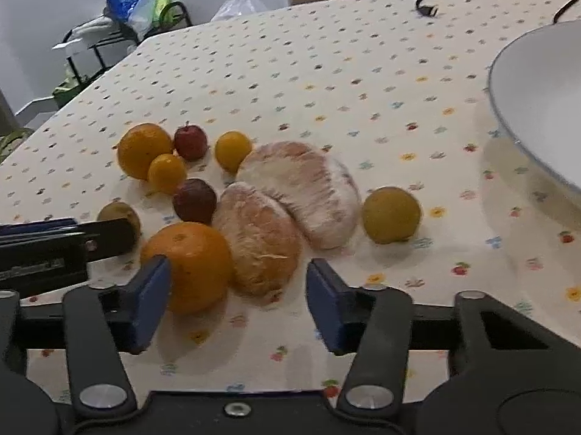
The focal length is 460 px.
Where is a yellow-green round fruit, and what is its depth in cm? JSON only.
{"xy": [390, 214], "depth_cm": 19.3}
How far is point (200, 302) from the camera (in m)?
0.190
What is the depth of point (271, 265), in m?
0.196
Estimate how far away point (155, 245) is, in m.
0.199
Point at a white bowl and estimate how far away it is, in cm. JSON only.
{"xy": [529, 97], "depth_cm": 21.9}
